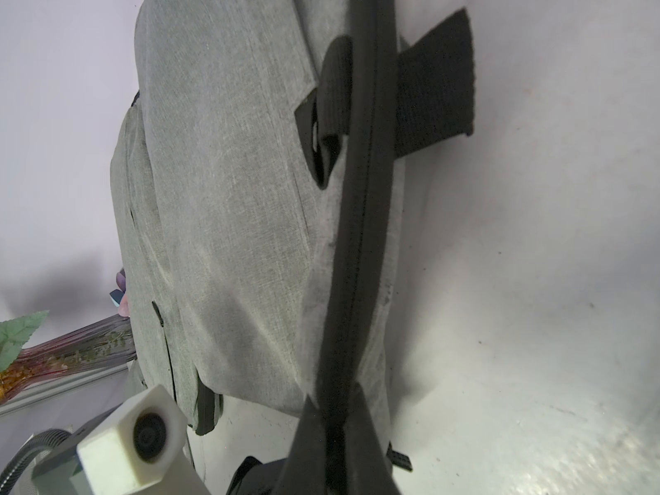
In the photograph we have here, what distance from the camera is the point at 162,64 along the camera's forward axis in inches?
7.86

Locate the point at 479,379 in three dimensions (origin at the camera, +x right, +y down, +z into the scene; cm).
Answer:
(6.8, 5.6, 12.6)

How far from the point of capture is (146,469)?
14.0 centimetres

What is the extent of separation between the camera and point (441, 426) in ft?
0.468

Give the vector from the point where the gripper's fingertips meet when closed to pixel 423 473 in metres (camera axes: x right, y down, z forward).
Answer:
(0.050, 0.067, 0.058)

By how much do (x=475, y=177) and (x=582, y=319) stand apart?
6.1 cm

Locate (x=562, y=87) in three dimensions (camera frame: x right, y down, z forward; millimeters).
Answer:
(79, -51, 93)

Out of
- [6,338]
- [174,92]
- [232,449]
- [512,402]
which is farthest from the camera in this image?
[6,338]

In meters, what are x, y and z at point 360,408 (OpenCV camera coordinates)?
(0.009, 0.043, 0.081)

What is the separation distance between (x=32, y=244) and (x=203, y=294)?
1.867 feet

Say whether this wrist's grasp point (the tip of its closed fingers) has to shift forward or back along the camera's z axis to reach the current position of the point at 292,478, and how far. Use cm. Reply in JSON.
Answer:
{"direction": "back", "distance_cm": 3.5}

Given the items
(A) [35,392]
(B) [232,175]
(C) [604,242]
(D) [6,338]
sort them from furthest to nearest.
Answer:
(A) [35,392] → (D) [6,338] → (B) [232,175] → (C) [604,242]

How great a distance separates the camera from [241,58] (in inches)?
5.12

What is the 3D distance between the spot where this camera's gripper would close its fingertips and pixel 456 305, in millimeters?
71

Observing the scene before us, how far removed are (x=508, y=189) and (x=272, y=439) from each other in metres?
0.276

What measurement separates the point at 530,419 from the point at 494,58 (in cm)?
13.5

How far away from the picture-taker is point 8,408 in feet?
2.241

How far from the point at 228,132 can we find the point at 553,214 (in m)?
0.149

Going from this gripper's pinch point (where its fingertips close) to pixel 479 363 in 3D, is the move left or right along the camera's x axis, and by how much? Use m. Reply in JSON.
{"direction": "right", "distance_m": 0.066}

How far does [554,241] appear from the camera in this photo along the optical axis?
101 millimetres

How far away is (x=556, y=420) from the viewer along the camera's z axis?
10.8 cm

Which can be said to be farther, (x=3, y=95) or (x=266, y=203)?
(x=3, y=95)

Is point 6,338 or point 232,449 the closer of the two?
point 232,449

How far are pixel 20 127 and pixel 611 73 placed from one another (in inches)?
25.92

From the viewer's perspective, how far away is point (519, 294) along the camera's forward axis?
111 mm

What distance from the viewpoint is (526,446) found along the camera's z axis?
0.381 feet
